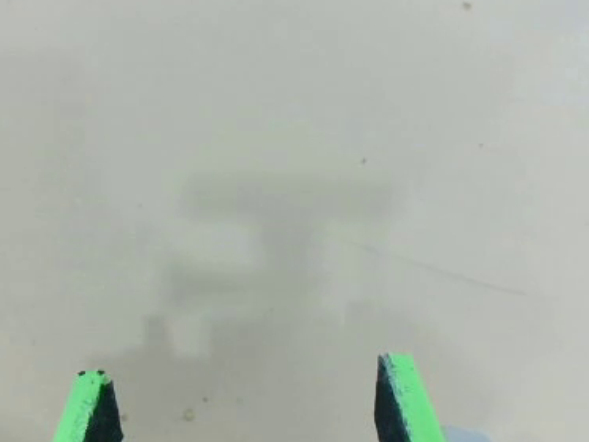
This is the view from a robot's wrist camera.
<question>Give an estimate of the distance between the spot at (125,387) and the spot at (392,185).
A. 3.2 cm B. 13.0 cm C. 6.4 cm</question>
<answer>B</answer>
<question>What's the distance from my viewpoint to the spot at (15,408)?
A. 7.0 cm B. 4.1 cm C. 11.9 cm D. 20.3 cm</question>
<answer>D</answer>
<question>What's the camera's distance to the spot at (577,419)?
A. 10.8 cm B. 47.1 cm C. 98.5 cm D. 22.5 cm</question>
<answer>D</answer>
<question>I'd like the distance from the camera to the spot at (362,307).
A. 45.1 cm B. 21.8 cm</question>
<answer>B</answer>
